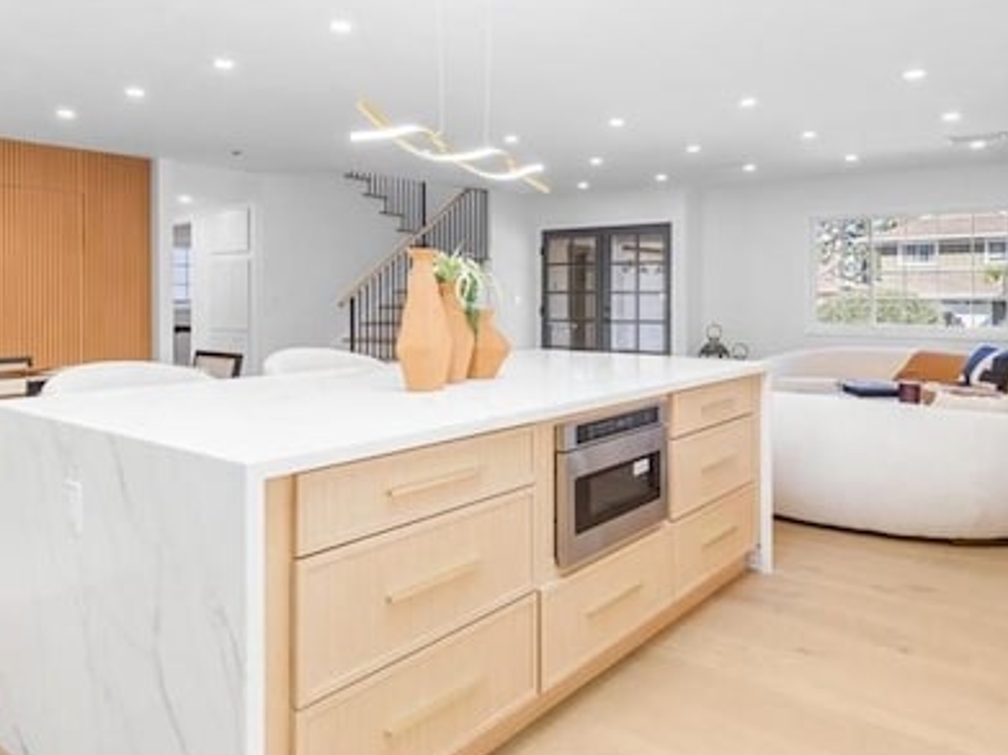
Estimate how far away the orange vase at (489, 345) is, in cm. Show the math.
Opposite edges: (489, 309), (483, 379)
Real size ≈ 23.3 cm
Apparent size = √((489 − 483)² + (379 − 309)²) = 70 px
Focal length ≈ 820 px
Distance = focal length × real size / apparent size = 820 × 23.3 / 70 = 272.9 cm
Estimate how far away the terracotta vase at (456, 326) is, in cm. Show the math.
Opposite edges: (452, 283), (462, 381)
Real size ≈ 31.6 cm
Apparent size = √((462 − 452)² + (381 − 283)²) = 99 px
Distance = focal length × real size / apparent size = 820 × 31.6 / 99 = 261.7 cm
